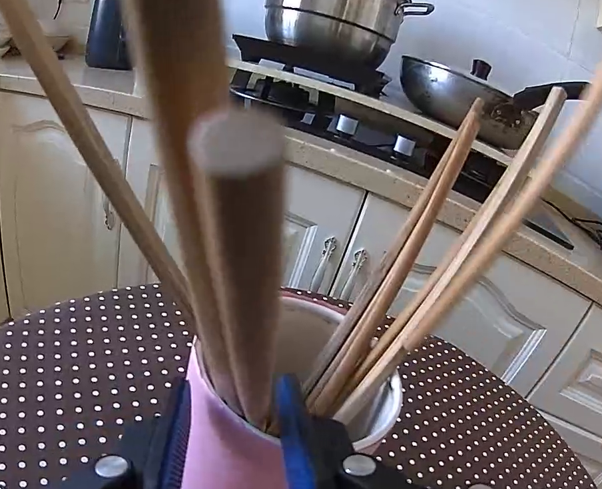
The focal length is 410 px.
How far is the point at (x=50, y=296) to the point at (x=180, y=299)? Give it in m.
Approx. 0.967m.

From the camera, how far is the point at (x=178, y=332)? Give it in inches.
Approx. 11.5in.

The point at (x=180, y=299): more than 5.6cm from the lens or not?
Yes.

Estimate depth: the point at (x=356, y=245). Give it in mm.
Approx. 611mm.

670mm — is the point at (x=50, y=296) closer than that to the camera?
No.

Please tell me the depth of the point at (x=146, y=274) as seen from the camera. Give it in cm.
Approx. 75.3cm.

